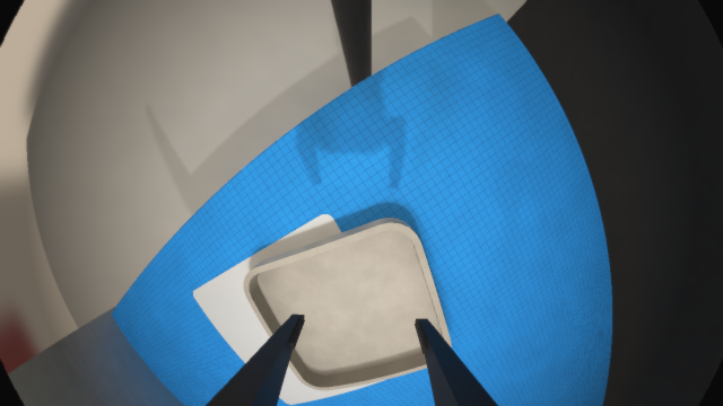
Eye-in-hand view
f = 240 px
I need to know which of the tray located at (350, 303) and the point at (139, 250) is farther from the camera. The point at (139, 250)
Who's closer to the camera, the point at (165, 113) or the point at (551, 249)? The point at (551, 249)
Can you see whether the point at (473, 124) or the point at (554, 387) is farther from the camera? The point at (554, 387)
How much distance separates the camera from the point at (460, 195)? 270 mm
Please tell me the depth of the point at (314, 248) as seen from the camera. 253 mm
